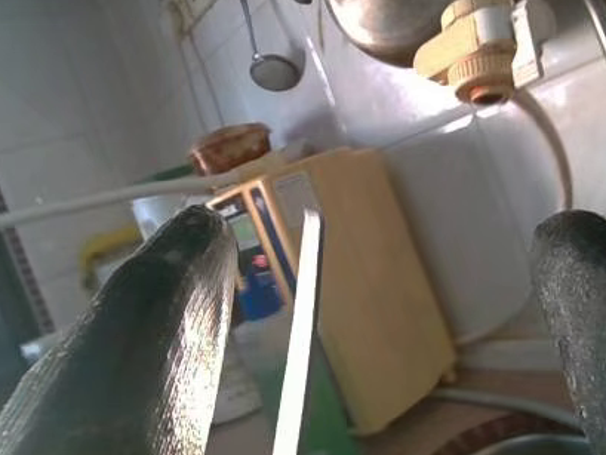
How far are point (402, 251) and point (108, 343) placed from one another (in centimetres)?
58.2

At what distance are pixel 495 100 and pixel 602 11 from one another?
15.5 cm

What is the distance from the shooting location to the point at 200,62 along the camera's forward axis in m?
0.912

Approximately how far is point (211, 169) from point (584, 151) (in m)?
0.397

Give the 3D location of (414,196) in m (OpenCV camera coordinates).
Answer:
(0.127, -0.035, 0.662)

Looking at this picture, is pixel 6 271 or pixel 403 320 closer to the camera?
pixel 403 320

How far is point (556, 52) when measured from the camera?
47.1 cm

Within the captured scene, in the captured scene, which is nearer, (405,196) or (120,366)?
(120,366)

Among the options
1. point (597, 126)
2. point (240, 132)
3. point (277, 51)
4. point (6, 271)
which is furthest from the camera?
point (6, 271)

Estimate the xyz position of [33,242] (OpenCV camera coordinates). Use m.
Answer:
(-0.455, 0.025, 1.043)

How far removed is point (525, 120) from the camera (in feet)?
1.696

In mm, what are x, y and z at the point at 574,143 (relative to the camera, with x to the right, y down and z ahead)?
(231, -71, 485)

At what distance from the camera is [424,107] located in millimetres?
608

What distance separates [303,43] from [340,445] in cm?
46.1

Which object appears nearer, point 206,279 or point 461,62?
point 206,279

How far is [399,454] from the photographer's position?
1.798 feet

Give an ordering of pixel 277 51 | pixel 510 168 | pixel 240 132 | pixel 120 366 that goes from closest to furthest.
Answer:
pixel 120 366 → pixel 510 168 → pixel 240 132 → pixel 277 51

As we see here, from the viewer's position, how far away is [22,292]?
41.06 inches

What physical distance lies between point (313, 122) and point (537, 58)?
0.486 m

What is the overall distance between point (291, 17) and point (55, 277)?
0.623m

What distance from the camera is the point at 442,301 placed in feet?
2.207

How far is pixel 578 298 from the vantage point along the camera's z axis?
80mm

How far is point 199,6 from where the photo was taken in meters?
0.861
